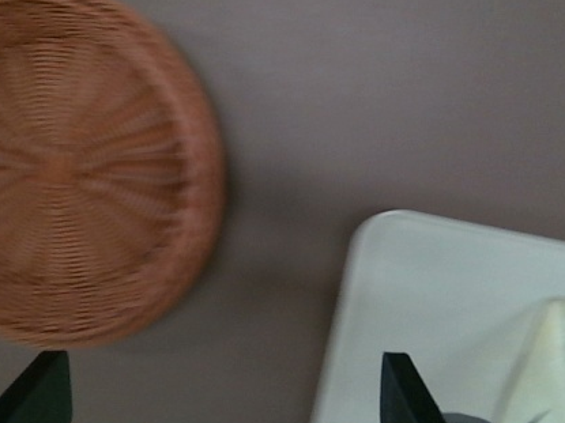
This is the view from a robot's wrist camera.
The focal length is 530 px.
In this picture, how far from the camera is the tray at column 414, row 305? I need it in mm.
Around 454 millimetres.

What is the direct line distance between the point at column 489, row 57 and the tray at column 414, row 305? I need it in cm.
Estimated: 21.1 centimetres.

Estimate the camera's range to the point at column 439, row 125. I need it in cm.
Somewhere near 42.6 centimetres.

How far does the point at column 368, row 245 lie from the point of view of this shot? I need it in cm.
I'd estimate 44.6 centimetres.

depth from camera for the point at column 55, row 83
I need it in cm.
43.6 centimetres or so.

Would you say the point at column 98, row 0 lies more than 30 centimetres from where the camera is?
yep

